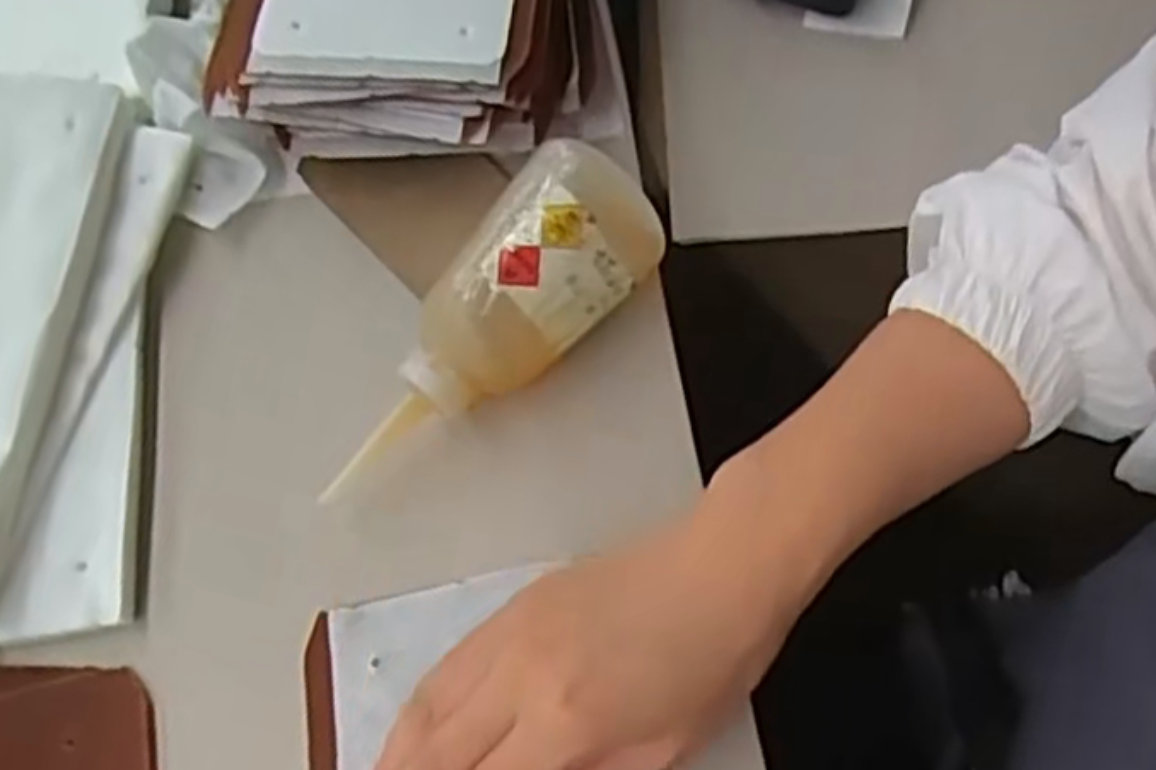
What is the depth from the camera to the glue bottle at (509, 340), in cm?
45.1
